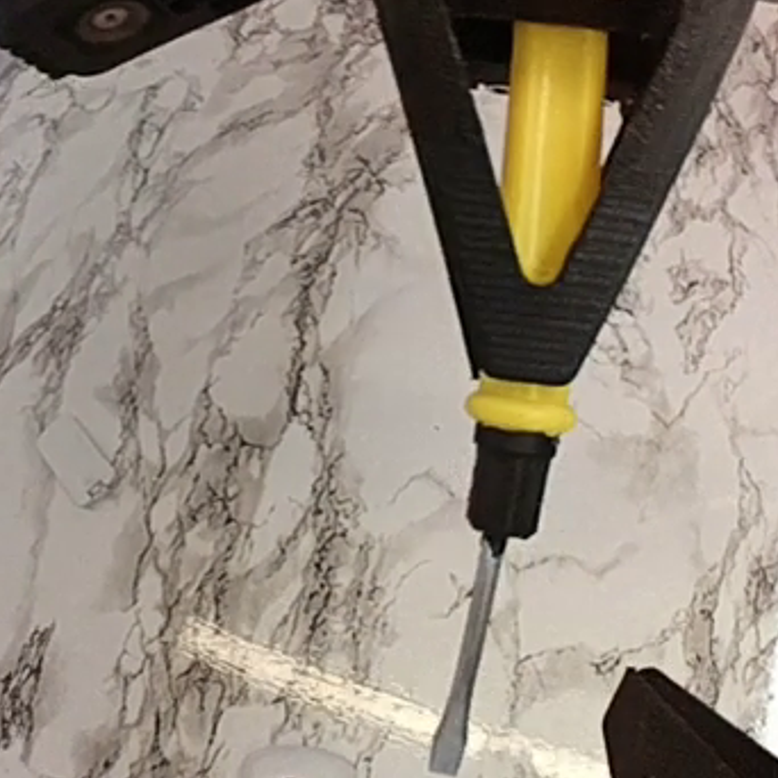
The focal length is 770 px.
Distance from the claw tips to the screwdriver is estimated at 10.6 cm.
